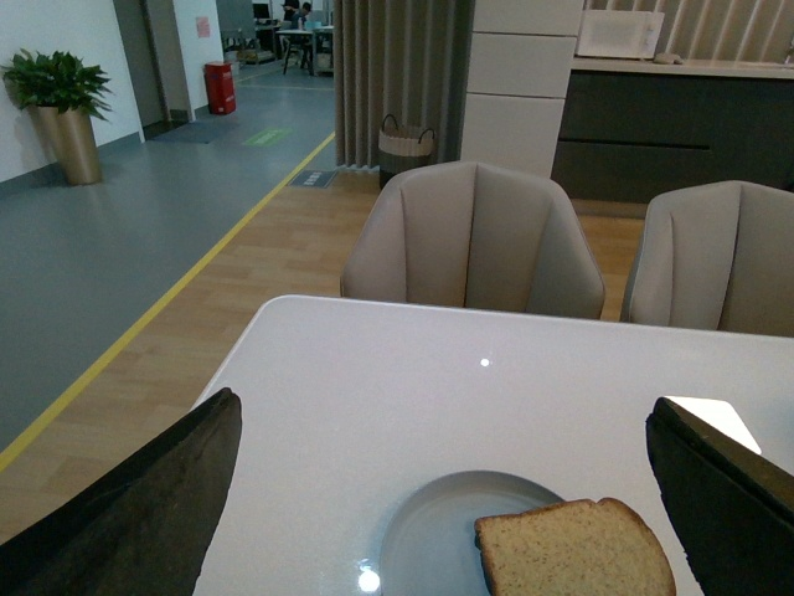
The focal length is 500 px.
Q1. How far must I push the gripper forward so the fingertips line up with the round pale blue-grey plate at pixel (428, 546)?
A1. ~199 millimetres

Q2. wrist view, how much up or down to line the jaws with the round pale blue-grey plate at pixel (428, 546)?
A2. 342 millimetres down

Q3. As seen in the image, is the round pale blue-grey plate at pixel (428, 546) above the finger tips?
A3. no

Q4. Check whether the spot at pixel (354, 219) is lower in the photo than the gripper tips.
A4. no

